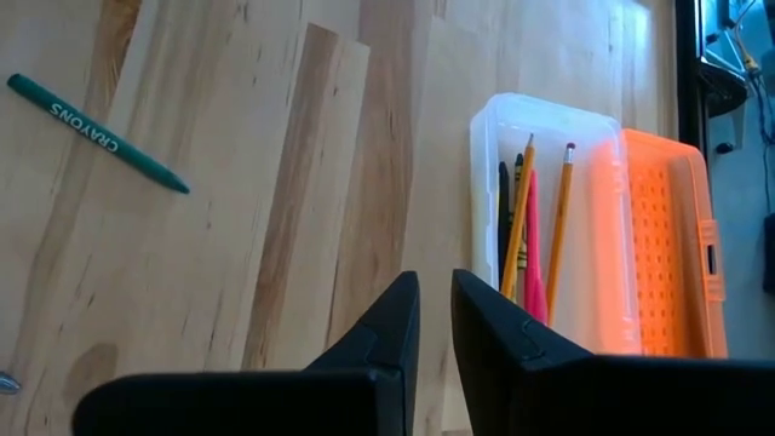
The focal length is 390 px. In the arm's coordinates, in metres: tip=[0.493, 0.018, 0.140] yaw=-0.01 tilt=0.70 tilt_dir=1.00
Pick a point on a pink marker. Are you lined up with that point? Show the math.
Pink marker: at (533, 260)
Going straight down, the gripper lands at: (315, 296)
Error right in the image ~ 0.156 m
Error up in the image ~ 0.028 m
Image right, in the arm's axes = (cos(yaw), sin(yaw)) = (cos(-0.01), sin(-0.01)) = (1.000, -0.010)
Image up, in the arm's axes = (-sin(yaw), cos(yaw)) = (0.010, 1.000)
Move = error right * image right + error up * image up = 0.156 * (1.000, -0.010) + 0.028 * (0.010, 1.000) = (0.156, 0.026) m
Goal = tip + move = (0.493, 0.018) + (0.156, 0.026) = (0.649, 0.044) m
Length of the move = sqrt(0.156**2 + 0.026**2) = 0.158 m
Lined up (within 0.02 m)? 0.158 >= 0.02, so no
